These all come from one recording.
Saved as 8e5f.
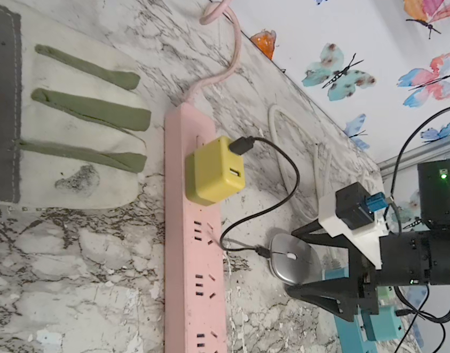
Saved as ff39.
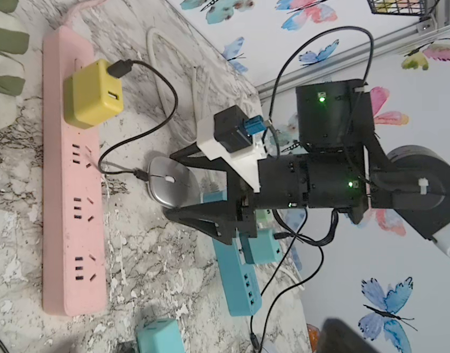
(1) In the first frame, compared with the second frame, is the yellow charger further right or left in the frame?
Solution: Right
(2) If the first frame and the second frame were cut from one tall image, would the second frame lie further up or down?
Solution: Down
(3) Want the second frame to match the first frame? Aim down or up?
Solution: Up
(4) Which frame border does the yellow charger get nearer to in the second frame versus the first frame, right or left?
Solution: Left
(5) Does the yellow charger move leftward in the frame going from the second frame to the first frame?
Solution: No
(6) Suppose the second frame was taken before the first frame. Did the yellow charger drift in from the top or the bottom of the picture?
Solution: The top
